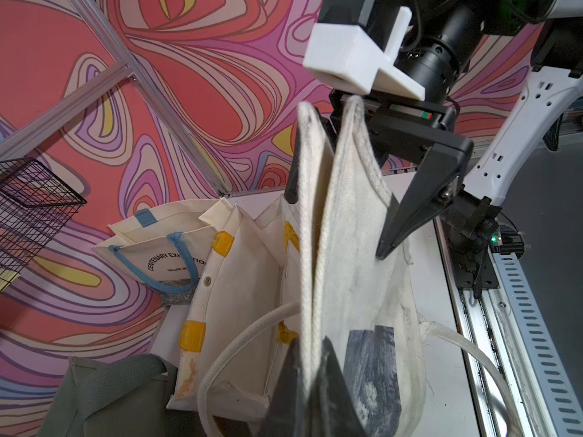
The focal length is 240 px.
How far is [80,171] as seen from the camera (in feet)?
1.946

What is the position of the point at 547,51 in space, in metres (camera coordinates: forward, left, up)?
(0.324, -0.371, 0.226)

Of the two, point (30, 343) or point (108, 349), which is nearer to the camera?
point (30, 343)

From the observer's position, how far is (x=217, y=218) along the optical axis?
1.650ft

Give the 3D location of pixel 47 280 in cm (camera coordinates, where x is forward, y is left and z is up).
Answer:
(53.1, 48.9, -11.6)

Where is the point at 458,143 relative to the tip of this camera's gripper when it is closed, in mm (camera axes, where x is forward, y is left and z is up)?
(52, -99, 94)

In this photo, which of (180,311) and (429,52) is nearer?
(429,52)

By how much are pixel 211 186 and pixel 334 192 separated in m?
0.948

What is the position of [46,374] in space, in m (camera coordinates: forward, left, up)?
(0.517, 0.476, -0.285)

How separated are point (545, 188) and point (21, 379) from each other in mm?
1123

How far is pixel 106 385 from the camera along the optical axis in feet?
0.987

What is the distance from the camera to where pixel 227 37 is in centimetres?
59.5

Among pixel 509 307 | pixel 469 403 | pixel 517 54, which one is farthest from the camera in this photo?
pixel 517 54

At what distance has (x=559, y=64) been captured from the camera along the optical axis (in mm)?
318

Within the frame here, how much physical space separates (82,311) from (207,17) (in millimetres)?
685

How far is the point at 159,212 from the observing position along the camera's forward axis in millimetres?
610

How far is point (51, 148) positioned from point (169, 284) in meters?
0.369

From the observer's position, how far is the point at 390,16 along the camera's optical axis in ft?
0.388

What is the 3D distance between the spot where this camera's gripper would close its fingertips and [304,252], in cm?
3.9

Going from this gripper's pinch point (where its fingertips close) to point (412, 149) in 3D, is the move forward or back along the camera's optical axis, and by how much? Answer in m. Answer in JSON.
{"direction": "forward", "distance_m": 0.081}

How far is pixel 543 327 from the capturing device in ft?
1.261

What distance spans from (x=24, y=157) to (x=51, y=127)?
7.1cm

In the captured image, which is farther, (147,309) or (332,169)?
(147,309)

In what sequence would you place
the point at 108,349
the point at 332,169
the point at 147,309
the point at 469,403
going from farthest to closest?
the point at 147,309
the point at 108,349
the point at 469,403
the point at 332,169

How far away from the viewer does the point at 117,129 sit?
67.4 cm

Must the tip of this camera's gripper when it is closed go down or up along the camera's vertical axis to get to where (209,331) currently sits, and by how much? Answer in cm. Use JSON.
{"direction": "down", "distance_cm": 11.6}

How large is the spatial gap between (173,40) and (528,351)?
0.958m
